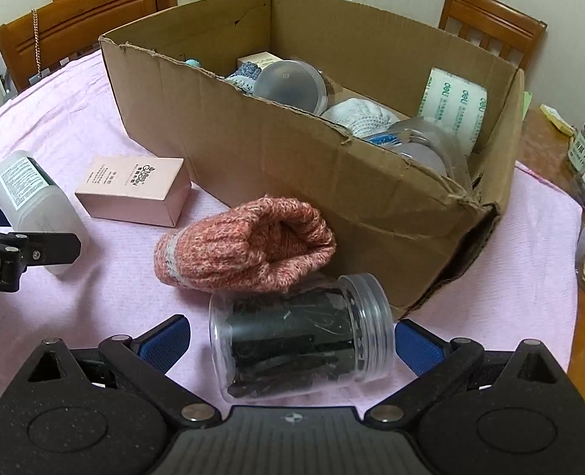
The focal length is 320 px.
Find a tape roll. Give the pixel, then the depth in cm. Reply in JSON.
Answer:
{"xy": [455, 102], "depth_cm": 19.8}

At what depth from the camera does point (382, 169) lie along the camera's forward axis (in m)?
0.109

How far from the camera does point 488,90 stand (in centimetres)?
22.9

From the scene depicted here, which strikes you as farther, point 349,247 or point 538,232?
point 538,232

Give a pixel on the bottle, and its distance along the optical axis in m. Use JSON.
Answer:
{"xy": [38, 205], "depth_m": 0.143}

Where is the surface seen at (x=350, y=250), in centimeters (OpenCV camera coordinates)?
(2.8, 0.6, 15.1)

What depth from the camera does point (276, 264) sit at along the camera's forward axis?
0.137 metres

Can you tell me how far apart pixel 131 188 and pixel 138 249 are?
41mm

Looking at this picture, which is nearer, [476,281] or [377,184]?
[377,184]

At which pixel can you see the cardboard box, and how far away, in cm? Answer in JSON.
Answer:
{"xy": [304, 158], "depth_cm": 12.9}

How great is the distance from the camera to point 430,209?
107 millimetres

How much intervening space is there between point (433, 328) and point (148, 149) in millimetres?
263

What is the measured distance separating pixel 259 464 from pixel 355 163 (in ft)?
0.330

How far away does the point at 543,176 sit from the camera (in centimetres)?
29.0

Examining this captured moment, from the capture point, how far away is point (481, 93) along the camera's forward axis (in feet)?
0.645

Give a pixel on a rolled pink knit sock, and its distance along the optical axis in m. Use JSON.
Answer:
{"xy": [244, 248], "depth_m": 0.117}

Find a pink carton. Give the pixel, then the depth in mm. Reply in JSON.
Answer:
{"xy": [133, 190], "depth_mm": 192}

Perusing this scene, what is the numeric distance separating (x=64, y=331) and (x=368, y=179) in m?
0.197

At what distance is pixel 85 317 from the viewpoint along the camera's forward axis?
167 millimetres

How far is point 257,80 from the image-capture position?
22.0cm

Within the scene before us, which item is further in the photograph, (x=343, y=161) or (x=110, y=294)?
(x=110, y=294)

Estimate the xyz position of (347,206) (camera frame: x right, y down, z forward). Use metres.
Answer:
(0.023, -0.013, 0.132)
